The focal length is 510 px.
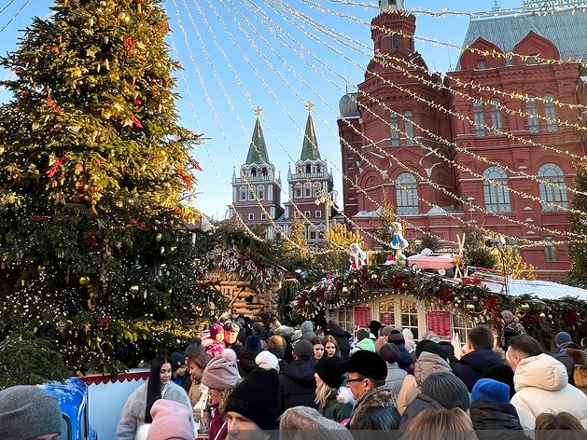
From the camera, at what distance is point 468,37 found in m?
41.9

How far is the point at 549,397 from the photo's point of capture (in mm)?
4457

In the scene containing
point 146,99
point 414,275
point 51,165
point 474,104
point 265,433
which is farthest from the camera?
point 474,104

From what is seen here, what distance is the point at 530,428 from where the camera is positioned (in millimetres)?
4370

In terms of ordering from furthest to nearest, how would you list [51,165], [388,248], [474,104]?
[474,104] > [388,248] > [51,165]

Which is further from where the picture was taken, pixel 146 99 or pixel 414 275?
pixel 414 275

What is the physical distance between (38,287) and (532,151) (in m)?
37.6

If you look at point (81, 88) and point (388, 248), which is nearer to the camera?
point (81, 88)

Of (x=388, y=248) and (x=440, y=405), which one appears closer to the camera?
(x=440, y=405)

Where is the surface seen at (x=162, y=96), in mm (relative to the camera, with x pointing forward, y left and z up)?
(8686, 2337, 2216)

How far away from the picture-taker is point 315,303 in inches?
677

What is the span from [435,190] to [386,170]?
13.3 ft

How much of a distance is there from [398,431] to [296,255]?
716 cm

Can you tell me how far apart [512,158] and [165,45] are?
3486 centimetres

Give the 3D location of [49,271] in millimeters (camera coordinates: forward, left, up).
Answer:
(7448, 3648, -738)

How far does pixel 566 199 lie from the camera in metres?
36.5

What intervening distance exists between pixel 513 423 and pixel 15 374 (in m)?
4.49

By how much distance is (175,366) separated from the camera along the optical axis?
7229mm

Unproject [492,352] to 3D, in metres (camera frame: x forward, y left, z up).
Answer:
(5.60, -2.03, -1.34)

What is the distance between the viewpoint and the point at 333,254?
1995 centimetres

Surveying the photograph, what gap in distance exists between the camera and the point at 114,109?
782 centimetres

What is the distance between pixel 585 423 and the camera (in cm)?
441

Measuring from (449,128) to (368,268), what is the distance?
30497 millimetres
